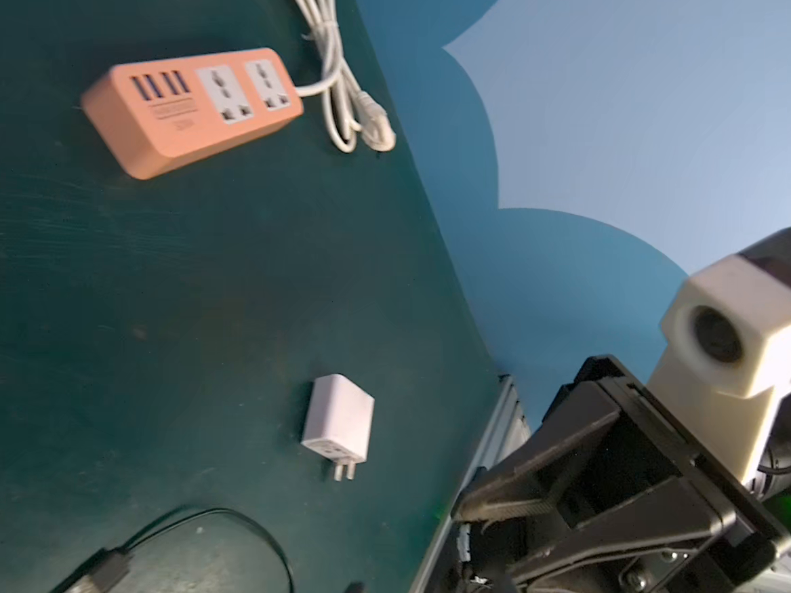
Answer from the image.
what depth is the white charger cube located at 339,423 at
Measure in cm. Round it. Close to 33cm.
what depth is the orange-pink power strip located at 190,106 at
Measure in cm. Round it. Close to 27cm.
The white charger cube located at 339,423 width in cm? Round it. Close to 5cm.
